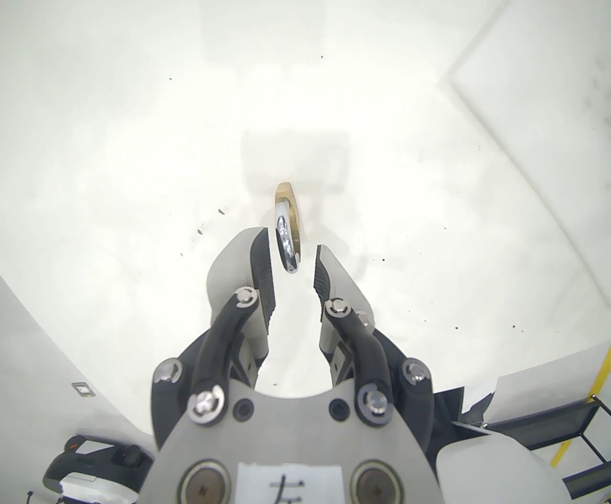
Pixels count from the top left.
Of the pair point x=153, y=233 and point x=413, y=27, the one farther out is point x=153, y=233.
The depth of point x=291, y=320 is 20.5 centimetres.
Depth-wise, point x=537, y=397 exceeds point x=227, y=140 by 114.7 centimetres.
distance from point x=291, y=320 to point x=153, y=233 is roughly 13.3 centimetres
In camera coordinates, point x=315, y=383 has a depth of 24.4 centimetres.
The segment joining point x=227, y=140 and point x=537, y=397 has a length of 217.8 centimetres.
